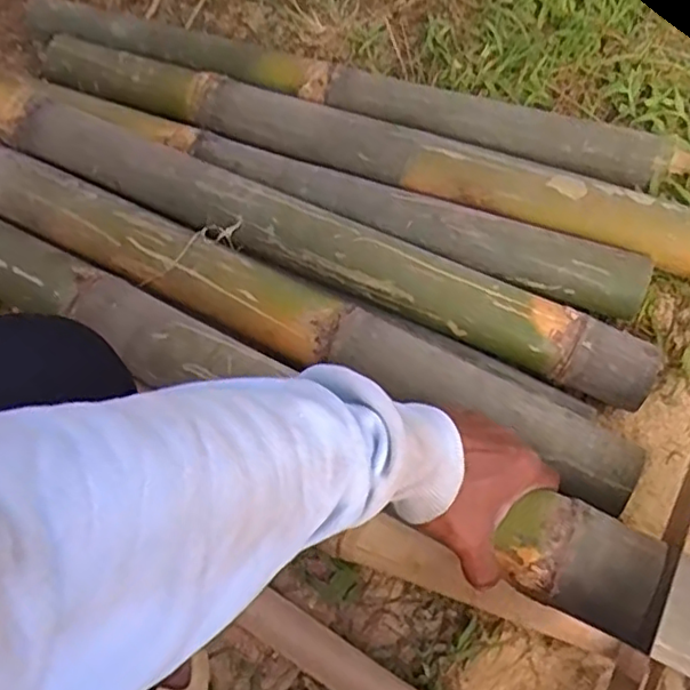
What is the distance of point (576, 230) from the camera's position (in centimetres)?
61.6

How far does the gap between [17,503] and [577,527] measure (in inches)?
12.90

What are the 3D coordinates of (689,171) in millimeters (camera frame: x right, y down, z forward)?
(323, -162, 659)

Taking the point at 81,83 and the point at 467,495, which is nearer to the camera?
the point at 467,495

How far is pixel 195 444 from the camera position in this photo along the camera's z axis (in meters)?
0.30

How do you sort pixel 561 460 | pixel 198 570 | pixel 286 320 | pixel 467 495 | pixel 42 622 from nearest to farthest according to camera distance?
pixel 42 622
pixel 198 570
pixel 467 495
pixel 561 460
pixel 286 320

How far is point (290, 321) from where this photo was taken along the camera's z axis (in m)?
0.57

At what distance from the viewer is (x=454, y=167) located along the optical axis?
645 millimetres

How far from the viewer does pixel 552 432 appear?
511 millimetres

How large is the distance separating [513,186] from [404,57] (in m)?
0.21

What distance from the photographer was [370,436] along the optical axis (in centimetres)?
37.7

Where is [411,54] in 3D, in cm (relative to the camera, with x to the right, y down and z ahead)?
(7.0, -30.6, 74.0)

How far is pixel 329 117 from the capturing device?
2.169ft

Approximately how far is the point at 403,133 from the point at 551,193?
0.475 feet

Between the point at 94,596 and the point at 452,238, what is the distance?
1.426ft

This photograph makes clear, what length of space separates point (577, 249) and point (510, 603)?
29.3 centimetres

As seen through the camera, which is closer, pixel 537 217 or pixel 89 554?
pixel 89 554

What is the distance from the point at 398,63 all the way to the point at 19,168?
1.287ft

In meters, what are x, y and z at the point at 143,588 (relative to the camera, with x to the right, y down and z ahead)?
(-0.084, 0.102, 0.294)

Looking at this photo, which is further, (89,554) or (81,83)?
(81,83)

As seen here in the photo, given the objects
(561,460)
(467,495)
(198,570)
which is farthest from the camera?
(561,460)

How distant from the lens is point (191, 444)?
29.6cm

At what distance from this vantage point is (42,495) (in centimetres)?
24.5
